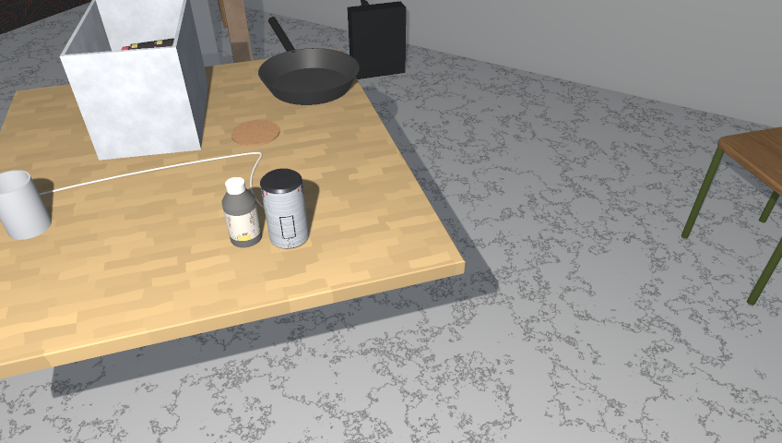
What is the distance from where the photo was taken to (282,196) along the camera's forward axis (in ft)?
2.972

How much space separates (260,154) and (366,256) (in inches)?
14.70

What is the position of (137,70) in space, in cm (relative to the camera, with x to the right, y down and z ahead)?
(-46.8, -27.9, 108.9)

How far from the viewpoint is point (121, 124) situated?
1148 millimetres

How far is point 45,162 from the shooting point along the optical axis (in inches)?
46.47

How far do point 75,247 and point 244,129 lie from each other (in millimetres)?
430

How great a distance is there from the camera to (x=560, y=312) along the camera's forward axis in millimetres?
2109

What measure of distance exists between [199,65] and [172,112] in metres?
0.233

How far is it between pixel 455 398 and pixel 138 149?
1.187 metres

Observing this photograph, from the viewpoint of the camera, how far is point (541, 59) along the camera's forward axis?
352.8 centimetres

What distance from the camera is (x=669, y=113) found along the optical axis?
3.213 m

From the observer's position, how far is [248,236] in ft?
3.185

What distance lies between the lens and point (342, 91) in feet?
4.503

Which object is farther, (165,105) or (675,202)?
(675,202)

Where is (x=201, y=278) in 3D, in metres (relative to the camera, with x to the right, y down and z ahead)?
(-0.298, 0.089, 0.928)

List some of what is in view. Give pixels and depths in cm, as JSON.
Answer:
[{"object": "bottle", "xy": [241, 214], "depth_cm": 93.9}]

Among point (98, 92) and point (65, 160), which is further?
point (65, 160)
